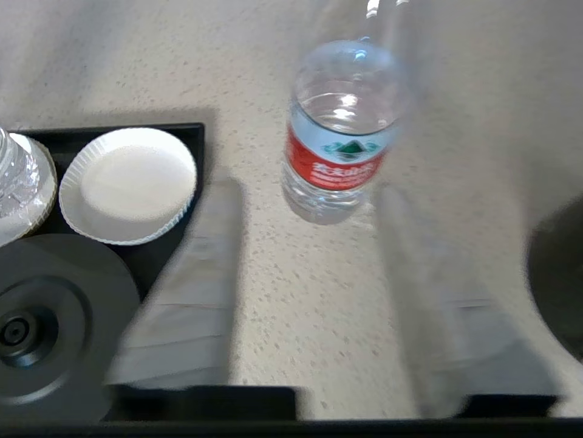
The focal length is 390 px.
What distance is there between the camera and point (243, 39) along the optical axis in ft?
1.257

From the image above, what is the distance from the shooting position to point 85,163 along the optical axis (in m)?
0.300

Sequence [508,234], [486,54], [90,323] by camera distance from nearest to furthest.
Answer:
[90,323] < [508,234] < [486,54]

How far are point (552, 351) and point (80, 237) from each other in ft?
1.075

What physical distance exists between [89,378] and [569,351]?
29.9 centimetres

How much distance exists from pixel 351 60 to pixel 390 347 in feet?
0.598

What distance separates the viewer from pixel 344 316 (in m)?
0.268

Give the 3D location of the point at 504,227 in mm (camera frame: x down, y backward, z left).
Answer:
(6, -301, -161)

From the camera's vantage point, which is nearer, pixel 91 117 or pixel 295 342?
pixel 295 342

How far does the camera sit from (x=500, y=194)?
1.027 ft

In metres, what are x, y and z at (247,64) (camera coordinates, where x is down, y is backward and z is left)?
(-0.146, -0.368, 0.043)

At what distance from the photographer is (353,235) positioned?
0.294m

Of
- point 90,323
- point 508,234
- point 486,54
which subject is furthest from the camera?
point 486,54

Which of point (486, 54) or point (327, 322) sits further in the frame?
point (486, 54)

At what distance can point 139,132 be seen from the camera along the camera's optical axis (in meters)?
0.307

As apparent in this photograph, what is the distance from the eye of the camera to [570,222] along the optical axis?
0.842ft

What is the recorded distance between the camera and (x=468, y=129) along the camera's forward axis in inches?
13.40

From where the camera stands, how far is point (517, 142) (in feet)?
1.100

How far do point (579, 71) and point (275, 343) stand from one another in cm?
37.4

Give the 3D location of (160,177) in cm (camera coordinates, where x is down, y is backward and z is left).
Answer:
(-3.2, -29.9, 10.3)

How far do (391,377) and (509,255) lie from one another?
12.8 centimetres

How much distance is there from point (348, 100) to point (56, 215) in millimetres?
232
